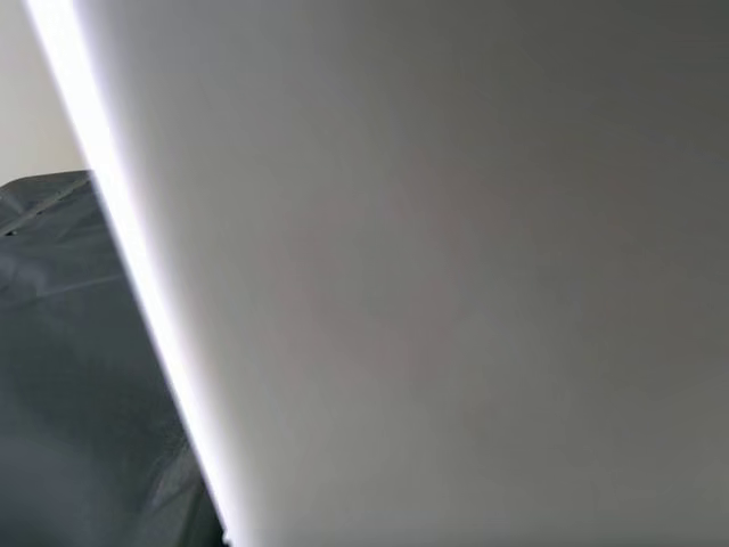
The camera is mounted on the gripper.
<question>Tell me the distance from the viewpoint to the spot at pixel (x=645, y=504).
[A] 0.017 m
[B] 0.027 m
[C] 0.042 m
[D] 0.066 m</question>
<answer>D</answer>
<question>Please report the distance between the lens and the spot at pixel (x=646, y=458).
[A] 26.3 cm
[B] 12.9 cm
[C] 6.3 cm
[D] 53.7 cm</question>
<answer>C</answer>
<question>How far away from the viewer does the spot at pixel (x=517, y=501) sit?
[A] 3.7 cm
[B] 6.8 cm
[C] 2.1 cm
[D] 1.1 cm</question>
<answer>B</answer>
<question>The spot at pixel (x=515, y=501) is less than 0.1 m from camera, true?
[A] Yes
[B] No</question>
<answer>A</answer>
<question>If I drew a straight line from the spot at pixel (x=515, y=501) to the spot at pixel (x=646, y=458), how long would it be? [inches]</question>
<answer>0.7 in.</answer>
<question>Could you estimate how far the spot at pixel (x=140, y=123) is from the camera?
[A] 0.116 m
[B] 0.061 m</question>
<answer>B</answer>
